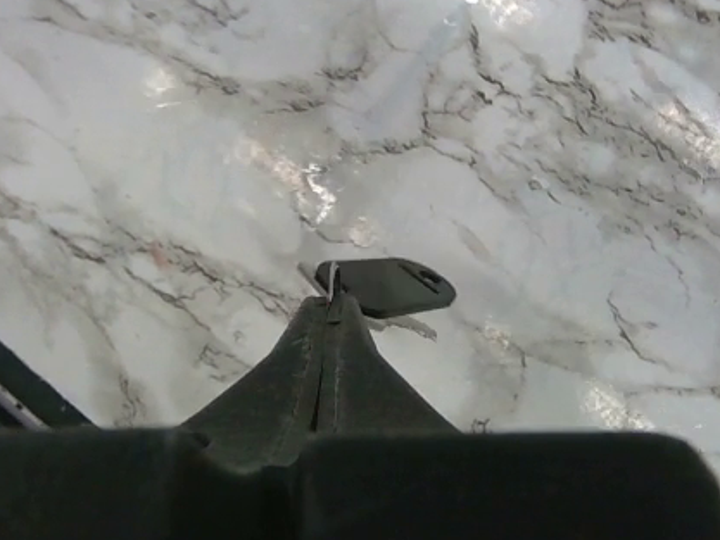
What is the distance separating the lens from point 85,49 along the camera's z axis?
0.926ft

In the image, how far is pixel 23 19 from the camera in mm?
286

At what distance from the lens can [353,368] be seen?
10.2 centimetres

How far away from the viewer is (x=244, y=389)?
0.314 feet

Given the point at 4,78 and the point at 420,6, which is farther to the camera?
the point at 4,78

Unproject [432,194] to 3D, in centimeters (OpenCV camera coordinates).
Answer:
(2.8, -2.9, 26.0)

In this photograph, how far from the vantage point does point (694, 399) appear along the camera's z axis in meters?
0.25

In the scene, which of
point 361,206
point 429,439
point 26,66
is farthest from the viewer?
point 26,66

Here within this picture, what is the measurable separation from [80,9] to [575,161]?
212 mm

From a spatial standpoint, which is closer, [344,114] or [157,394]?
[344,114]

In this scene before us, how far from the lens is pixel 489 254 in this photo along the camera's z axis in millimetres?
260

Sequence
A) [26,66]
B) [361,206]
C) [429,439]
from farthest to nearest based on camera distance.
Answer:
[26,66] → [361,206] → [429,439]

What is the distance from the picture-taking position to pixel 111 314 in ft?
1.02

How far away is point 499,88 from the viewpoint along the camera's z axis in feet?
0.80

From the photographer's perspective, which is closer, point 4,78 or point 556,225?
point 556,225

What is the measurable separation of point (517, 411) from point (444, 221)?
8.1cm

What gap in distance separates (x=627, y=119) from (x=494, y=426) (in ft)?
0.42

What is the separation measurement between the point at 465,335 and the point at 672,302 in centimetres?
7.7

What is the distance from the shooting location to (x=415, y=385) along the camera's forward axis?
28.0cm

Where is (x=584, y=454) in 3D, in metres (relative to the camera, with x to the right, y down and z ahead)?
(0.011, 0.009, 0.034)

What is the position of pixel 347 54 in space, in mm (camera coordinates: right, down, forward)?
(-5, -83, 255)

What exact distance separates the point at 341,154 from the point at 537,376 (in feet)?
0.38

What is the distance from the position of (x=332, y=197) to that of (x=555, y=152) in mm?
87
